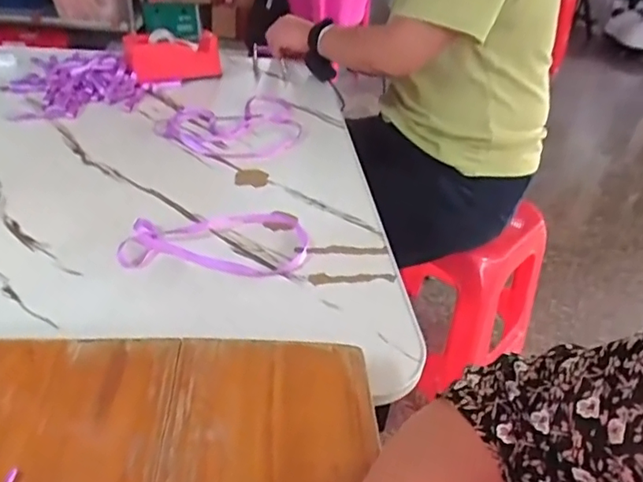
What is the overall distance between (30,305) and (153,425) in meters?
0.222

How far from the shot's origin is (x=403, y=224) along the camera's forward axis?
3.476 feet

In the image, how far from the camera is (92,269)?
558 mm

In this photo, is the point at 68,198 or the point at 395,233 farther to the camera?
the point at 395,233

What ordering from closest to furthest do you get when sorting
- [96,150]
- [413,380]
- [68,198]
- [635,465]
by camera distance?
[635,465] < [413,380] < [68,198] < [96,150]

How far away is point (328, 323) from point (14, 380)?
0.263 meters

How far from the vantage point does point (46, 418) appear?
371mm

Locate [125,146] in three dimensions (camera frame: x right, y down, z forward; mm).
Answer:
(-266, -129, 771)

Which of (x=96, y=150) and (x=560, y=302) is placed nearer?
(x=96, y=150)

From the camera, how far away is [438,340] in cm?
159.1

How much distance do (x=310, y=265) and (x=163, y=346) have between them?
0.204 m

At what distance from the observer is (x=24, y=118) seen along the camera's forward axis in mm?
825

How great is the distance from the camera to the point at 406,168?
3.332 feet

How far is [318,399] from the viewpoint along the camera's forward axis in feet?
1.328

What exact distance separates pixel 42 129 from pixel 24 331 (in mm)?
413

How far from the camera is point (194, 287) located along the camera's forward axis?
0.551 meters

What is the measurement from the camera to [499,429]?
309 mm

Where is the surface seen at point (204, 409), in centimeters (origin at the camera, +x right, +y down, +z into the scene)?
(-8.0, 11.5, 38.9)

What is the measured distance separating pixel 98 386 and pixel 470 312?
929 millimetres

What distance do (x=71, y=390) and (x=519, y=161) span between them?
2.756 feet

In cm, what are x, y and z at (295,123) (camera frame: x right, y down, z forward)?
(-4.0, -18.3, 88.4)

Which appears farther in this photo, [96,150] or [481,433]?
[96,150]

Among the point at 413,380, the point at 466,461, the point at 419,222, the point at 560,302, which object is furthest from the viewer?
the point at 560,302
